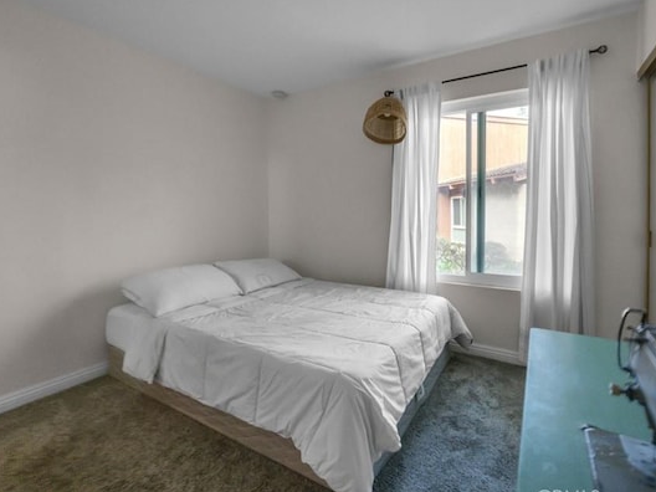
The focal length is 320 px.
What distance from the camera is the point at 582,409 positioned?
89 cm

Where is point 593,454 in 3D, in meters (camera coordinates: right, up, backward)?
(0.62, -0.49, -0.72)

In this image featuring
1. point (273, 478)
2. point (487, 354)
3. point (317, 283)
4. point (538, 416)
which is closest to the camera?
point (538, 416)

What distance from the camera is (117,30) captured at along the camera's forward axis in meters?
2.48

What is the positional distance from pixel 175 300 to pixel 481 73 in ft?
9.92

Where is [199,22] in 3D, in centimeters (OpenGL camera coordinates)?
(-94, 165, -237)

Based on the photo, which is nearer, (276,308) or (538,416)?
(538,416)

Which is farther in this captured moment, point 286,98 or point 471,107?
point 286,98

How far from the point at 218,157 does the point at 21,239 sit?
171 cm

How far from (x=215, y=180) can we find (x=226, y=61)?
1.12m

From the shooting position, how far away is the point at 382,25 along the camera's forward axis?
234 cm

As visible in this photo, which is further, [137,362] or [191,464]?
[137,362]

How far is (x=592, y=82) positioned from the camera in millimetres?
2223

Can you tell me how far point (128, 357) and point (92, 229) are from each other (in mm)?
1049

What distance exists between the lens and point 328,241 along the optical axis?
3.54m

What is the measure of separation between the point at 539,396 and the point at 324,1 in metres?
2.49

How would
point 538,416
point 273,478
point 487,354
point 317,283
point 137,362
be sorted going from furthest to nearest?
point 317,283
point 487,354
point 137,362
point 273,478
point 538,416

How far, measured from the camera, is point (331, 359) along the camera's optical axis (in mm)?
1493

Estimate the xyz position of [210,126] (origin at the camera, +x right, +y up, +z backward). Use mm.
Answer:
(-1183, 1225, -3271)

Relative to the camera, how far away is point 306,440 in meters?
1.37

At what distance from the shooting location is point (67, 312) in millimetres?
2412

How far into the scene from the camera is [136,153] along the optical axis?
2721 mm

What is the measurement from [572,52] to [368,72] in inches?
65.9
